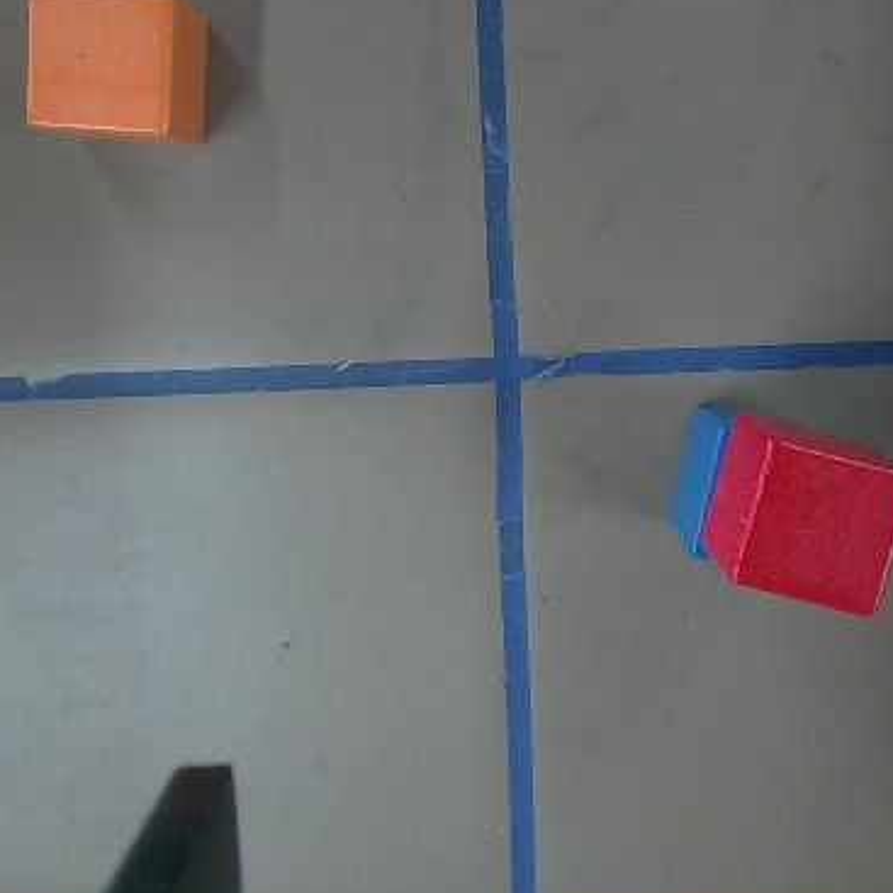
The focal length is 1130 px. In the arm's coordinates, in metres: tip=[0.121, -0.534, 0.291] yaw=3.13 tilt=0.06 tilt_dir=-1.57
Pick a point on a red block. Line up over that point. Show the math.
Red block: at (806, 517)
Where the gripper would land: (523, 481)
Error right in the picture ≈ 0.087 m
Error up in the picture ≈ 0.000 m
Picture right, in the arm's axes = (cos(yaw), sin(yaw)) = (cos(3.13), sin(3.13)) = (-1.000, 0.012)
Picture up, in the arm's axes = (-sin(yaw), cos(yaw)) = (-0.012, -1.000)
Move = error right * picture right + error up * picture up = 0.087 * (-1.000, 0.012) + 0.000 * (-0.012, -1.000) = (-0.087, 0.001) m
Target = tip + move = (0.121, -0.534) + (-0.087, 0.001) = (0.034, -0.533) m
Distance to move = sqrt((-0.087)^2 + 0.001^2) = 0.087 m
Lined up already (within 0.02 m)? 0.087 >= 0.02, so no
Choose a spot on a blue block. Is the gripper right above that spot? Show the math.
Blue block: at (709, 424)
Where the gripper would land: (523, 481)
Error right in the picture ≈ 0.069 m
Error up in the picture ≈ 0.024 m
Picture right, in the arm's axes = (cos(yaw), sin(yaw)) = (cos(3.13), sin(3.13)) = (-1.000, 0.012)
Picture up, in the arm's axes = (-sin(yaw), cos(yaw)) = (-0.012, -1.000)
Move = error right * picture right + error up * picture up = 0.069 * (-1.000, 0.012) + 0.024 * (-0.012, -1.000) = (-0.069, -0.023) m
Target = tip + move = (0.121, -0.534) + (-0.069, -0.023) = (0.052, -0.557) m
Distance to move = sqrt((-0.069)^2 + (-0.023)^2) = 0.073 m
Lined up (within 0.02 m)? 0.073 >= 0.02, so no
